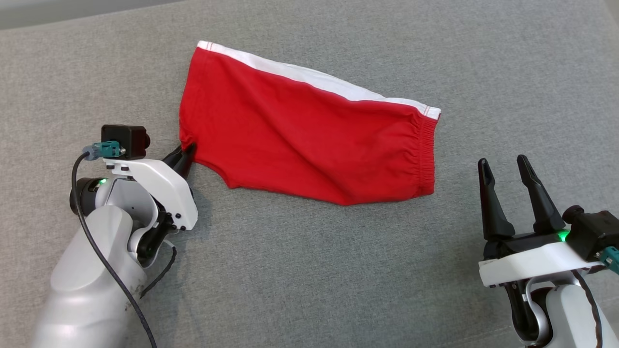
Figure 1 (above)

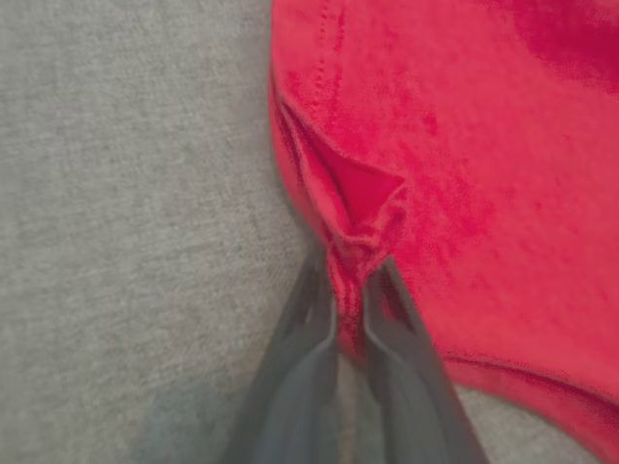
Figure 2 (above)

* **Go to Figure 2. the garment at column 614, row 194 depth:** 112 millimeters.
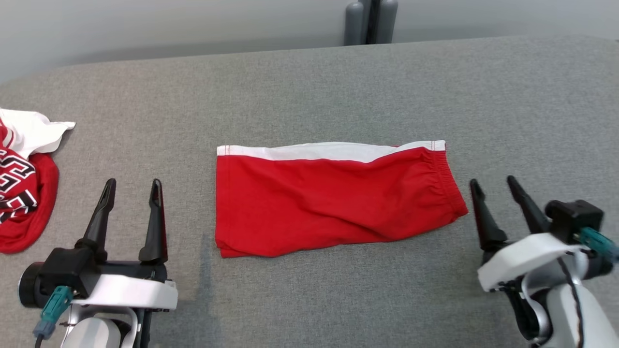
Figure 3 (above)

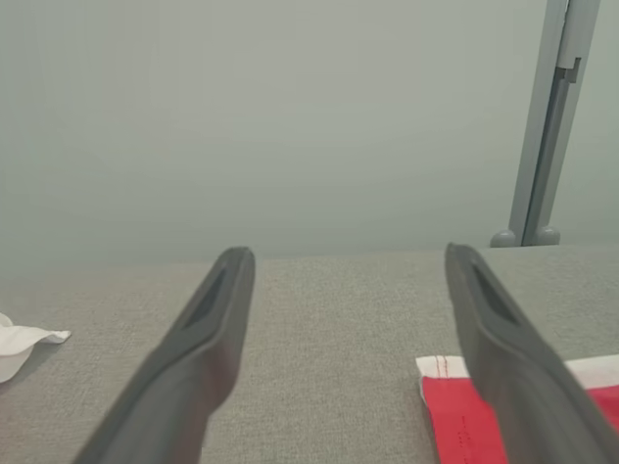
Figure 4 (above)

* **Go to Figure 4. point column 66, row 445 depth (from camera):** 261 millimeters.
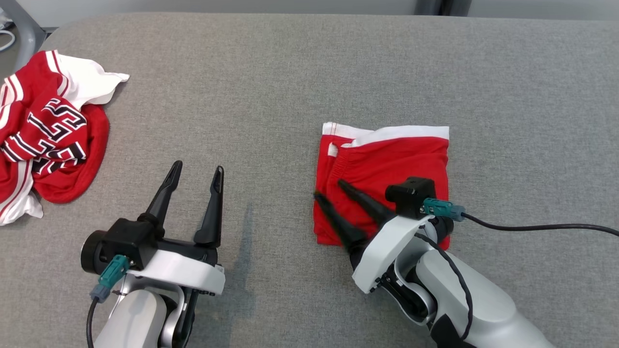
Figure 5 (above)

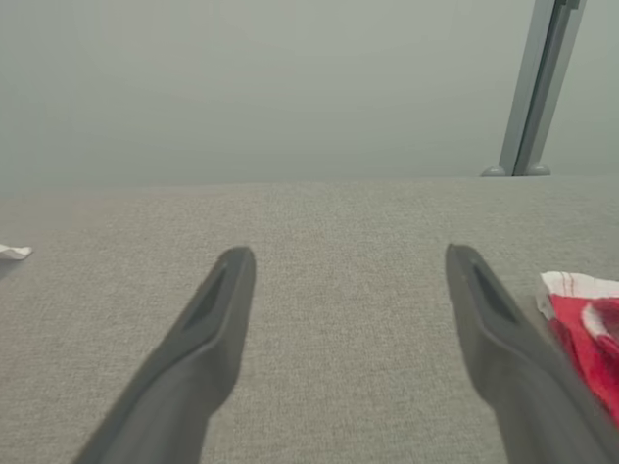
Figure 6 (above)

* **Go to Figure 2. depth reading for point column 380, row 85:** 118 millimeters.
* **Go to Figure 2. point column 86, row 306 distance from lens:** 89 millimeters.
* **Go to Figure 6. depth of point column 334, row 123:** 660 millimeters.
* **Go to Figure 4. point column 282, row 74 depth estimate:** 616 millimeters.
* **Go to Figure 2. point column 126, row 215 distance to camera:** 98 millimeters.
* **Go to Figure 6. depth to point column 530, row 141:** 708 millimeters.
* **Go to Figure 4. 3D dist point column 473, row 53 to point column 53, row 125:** 545 millimeters.
